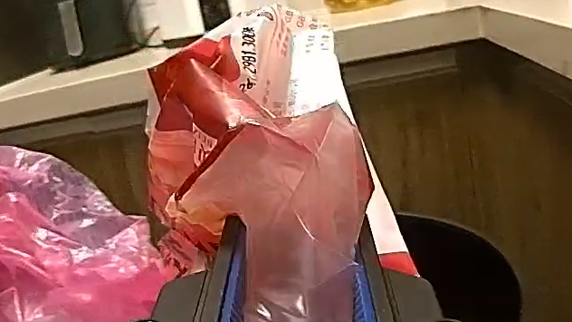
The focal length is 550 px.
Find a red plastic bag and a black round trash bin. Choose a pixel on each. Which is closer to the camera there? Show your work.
Red plastic bag: pixel (293, 177), depth: about 11.4 cm
Black round trash bin: pixel (474, 283), depth: about 30.1 cm
Comparison: 11.4 < 30.1
Closer to the camera: red plastic bag
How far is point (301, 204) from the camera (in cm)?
11.3
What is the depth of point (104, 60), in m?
1.15
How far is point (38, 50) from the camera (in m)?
1.30
